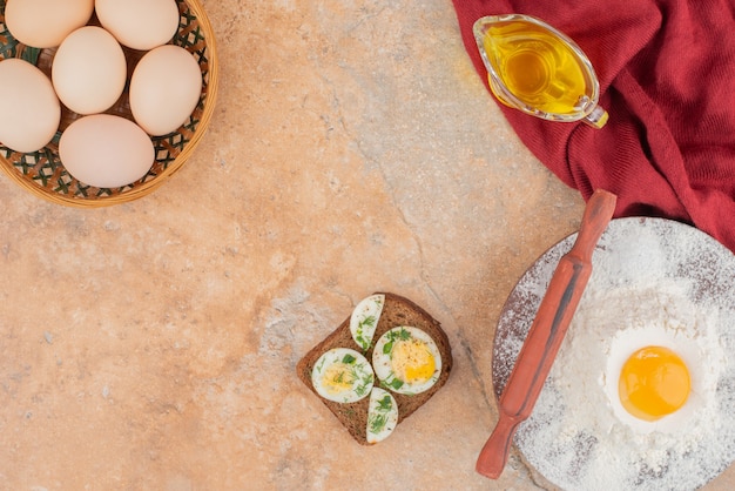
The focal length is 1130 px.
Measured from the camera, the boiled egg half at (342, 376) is 737 mm away.
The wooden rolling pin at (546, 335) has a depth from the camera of 654 mm.
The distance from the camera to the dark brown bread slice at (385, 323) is 750 mm.
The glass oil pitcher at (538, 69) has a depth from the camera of 711 mm.
